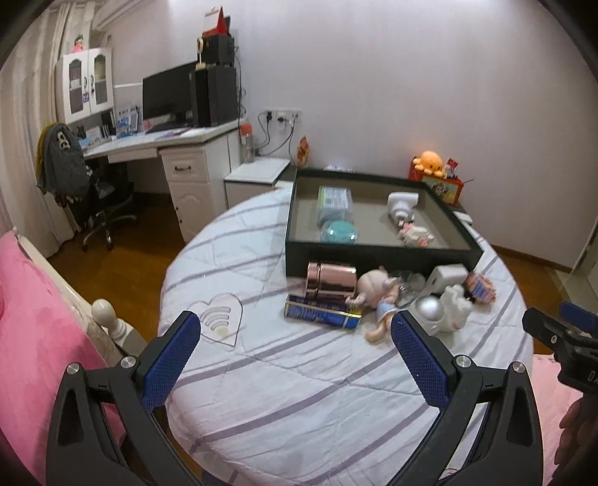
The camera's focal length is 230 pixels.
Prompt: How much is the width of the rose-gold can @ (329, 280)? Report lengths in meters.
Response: Approximately 0.037 meters.

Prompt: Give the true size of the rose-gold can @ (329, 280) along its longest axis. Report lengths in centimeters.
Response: Maybe 5.3 centimeters.

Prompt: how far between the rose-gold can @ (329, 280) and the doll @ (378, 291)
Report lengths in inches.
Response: Roughly 2.1 inches.

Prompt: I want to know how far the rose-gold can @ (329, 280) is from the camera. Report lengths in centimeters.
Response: It's 23.0 centimeters away.

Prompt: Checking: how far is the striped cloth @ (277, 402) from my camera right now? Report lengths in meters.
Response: 0.160 meters, roughly.

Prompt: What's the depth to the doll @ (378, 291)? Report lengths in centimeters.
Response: Roughly 22.5 centimeters from the viewpoint.

